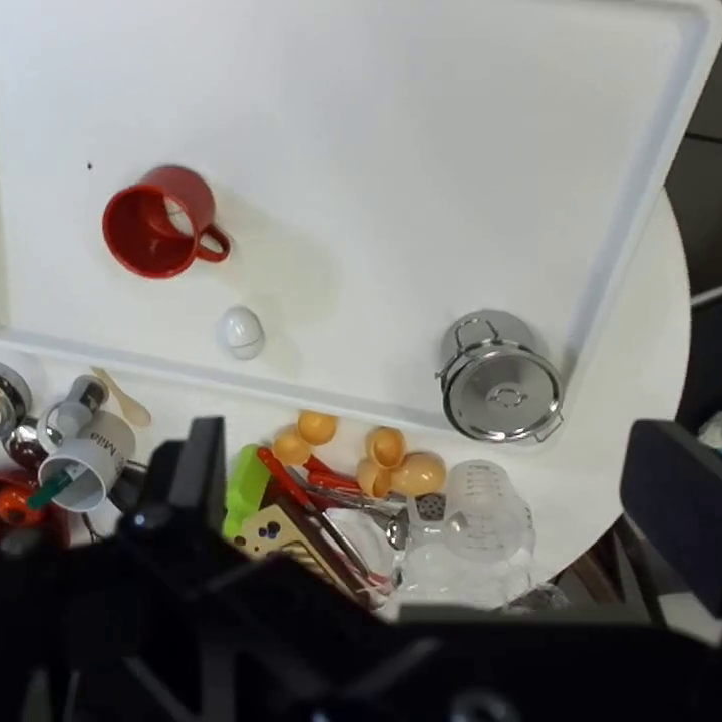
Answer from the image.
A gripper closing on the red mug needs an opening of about 10.4 centimeters.
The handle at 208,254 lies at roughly 68.7 centimeters from the camera.
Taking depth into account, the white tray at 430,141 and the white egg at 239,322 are 25.3 centimeters apart.
